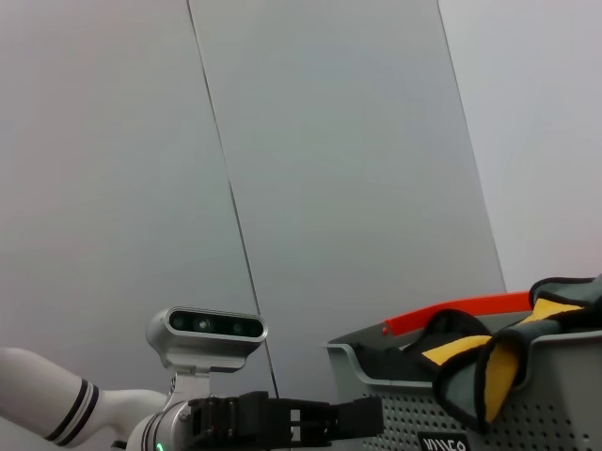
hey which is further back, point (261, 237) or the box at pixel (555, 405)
point (261, 237)

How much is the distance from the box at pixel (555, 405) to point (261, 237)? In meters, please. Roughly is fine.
0.47 meters

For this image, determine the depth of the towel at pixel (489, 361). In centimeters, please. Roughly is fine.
41 centimeters

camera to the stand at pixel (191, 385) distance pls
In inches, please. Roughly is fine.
17 inches

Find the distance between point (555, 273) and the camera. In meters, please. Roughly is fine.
0.82 meters

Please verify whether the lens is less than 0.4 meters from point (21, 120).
no

